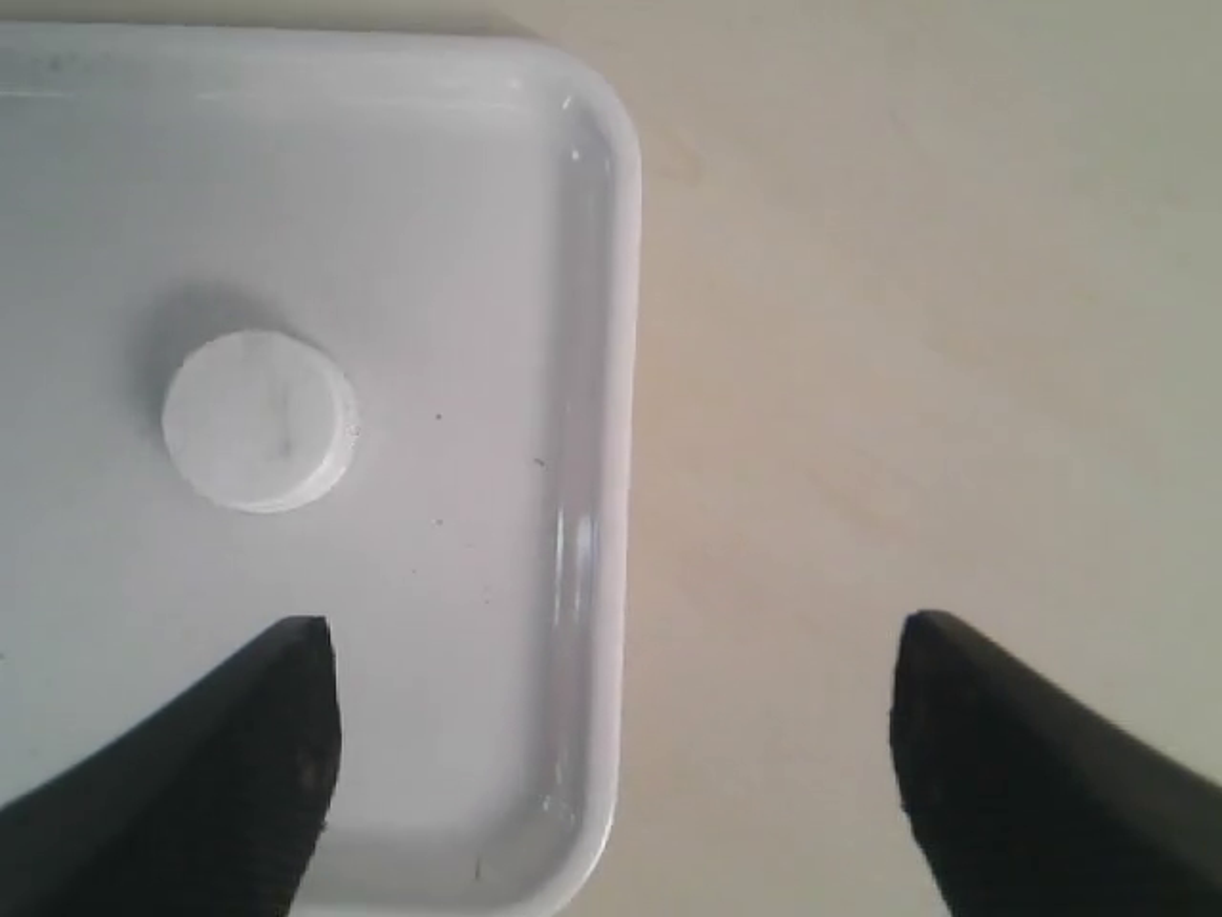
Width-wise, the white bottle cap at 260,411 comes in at 0.042 metres.
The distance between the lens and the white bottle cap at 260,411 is 0.211 metres.
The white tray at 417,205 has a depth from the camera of 0.227 metres.
